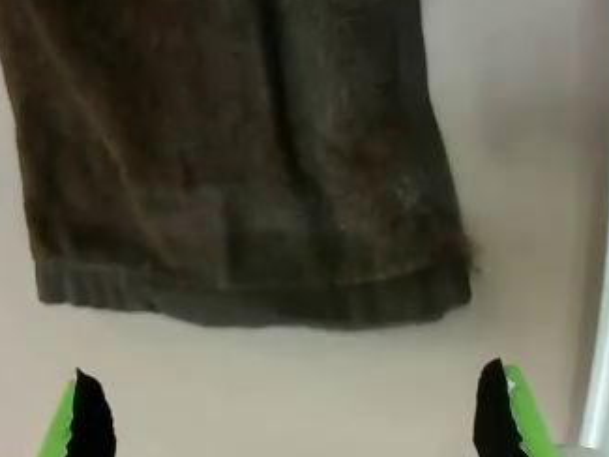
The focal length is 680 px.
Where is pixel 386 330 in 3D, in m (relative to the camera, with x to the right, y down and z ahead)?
(0.028, 0.034, 0.227)

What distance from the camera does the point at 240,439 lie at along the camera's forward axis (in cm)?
27.1

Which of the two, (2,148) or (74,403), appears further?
(2,148)

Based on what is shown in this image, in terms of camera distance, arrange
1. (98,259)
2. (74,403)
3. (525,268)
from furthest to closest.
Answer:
(98,259), (525,268), (74,403)

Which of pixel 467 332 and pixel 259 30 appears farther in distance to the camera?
pixel 467 332

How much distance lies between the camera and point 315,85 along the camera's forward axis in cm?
18.9

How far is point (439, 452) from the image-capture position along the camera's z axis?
23.9 cm

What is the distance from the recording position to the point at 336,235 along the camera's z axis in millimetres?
202

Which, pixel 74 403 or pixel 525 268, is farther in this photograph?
pixel 525 268

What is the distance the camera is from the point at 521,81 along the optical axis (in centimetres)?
18.2

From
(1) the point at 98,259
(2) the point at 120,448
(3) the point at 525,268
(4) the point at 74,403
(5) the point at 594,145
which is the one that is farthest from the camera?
(2) the point at 120,448

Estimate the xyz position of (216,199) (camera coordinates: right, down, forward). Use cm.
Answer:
(-2.7, -0.9, 21.2)

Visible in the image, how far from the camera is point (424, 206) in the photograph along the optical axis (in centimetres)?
19.6

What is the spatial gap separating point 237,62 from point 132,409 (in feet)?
0.550

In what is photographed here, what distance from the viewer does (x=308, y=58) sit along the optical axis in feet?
0.616

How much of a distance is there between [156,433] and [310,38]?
18.9 cm

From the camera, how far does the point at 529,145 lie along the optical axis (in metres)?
0.188

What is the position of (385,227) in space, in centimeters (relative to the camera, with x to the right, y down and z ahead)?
(2.3, 0.0, 19.8)

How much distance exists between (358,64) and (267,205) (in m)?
0.051

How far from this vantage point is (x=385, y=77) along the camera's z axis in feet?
0.612

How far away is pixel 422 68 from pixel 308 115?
0.035 meters

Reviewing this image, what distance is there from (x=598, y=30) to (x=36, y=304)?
246 millimetres

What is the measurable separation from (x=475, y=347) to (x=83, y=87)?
155 millimetres
